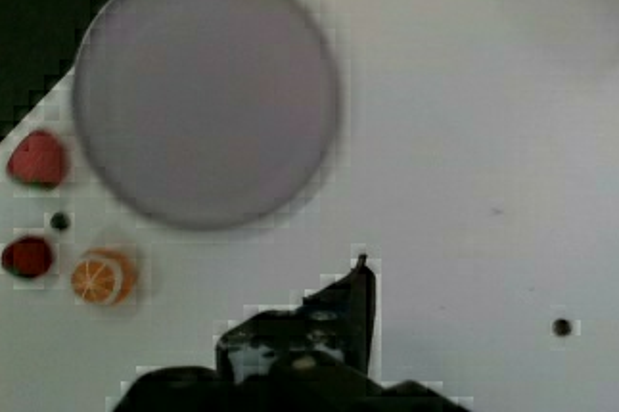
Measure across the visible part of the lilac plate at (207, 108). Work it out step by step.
Actual span ≈ 23.2 cm
Edges: (73, 97), (338, 97)
Span in pixels = 338 − 73 = 265 px
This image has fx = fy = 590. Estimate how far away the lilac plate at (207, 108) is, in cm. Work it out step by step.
Distance = focal length × actual span ÷ span in pixels = 590 × 23.2 ÷ 265 = 51.7 cm
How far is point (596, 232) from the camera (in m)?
0.555
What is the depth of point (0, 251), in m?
0.547
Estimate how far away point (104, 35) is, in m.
0.518
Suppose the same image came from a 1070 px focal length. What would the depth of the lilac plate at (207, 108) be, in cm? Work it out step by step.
Distance = focal length × actual span ÷ span in pixels = 1070 × 23.2 ÷ 265 = 93.7 cm
